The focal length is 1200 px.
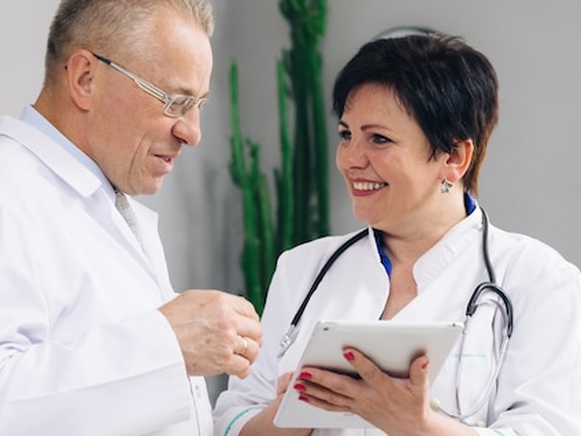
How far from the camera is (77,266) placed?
158 cm

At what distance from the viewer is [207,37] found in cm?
176

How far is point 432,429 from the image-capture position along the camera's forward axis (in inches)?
69.9

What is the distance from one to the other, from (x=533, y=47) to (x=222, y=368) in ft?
6.93

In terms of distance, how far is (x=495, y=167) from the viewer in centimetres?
341

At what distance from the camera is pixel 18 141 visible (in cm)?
167

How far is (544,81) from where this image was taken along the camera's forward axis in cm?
335

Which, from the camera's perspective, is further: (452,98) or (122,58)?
(452,98)

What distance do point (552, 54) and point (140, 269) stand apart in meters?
1.94

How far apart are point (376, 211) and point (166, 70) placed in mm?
526

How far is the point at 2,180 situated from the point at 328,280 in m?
0.72

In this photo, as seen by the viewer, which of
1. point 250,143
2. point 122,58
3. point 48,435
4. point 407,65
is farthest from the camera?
point 250,143

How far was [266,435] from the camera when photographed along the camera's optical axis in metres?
1.93

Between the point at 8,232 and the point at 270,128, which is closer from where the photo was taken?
the point at 8,232

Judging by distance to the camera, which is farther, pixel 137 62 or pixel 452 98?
pixel 452 98

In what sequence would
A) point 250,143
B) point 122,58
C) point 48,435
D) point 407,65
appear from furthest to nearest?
point 250,143
point 407,65
point 122,58
point 48,435

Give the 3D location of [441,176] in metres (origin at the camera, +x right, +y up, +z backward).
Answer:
(0.26, 0.07, -2.08)

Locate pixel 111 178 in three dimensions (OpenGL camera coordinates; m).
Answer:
(-0.26, 0.06, -1.75)

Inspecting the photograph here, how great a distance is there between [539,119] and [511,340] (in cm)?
156

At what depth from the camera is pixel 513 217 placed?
3.39m

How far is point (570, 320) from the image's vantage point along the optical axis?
74.7 inches

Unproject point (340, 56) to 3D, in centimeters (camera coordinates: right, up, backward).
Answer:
(16, 50, -375)

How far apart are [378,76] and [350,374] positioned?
565 millimetres
